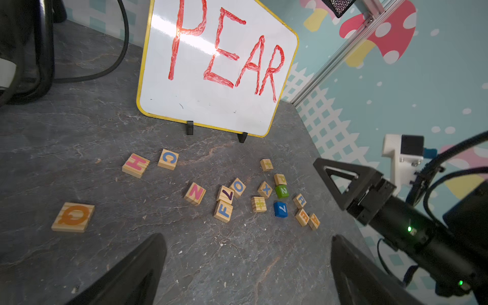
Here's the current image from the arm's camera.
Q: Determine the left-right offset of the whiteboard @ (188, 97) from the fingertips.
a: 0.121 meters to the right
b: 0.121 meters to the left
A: b
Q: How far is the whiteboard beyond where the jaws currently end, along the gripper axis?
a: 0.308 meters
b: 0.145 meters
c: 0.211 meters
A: a
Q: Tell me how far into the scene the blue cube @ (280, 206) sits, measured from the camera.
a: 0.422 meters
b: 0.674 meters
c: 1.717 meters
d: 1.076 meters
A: a
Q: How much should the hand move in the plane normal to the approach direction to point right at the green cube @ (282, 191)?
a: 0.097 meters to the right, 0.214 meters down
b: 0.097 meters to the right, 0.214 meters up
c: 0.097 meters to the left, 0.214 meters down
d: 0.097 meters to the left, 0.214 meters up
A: a
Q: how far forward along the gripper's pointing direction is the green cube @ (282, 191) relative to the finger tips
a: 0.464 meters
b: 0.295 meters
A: b
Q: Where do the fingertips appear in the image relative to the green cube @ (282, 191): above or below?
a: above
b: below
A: b
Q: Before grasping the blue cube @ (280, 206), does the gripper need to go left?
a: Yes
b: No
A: b
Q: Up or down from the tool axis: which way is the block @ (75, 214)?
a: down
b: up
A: a
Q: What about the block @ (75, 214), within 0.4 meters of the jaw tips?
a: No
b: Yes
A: b
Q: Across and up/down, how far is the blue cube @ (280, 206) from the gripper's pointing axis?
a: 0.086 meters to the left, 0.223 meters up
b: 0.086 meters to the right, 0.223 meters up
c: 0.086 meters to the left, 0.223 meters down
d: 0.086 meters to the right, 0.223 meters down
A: d
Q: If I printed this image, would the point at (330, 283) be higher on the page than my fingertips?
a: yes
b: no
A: b
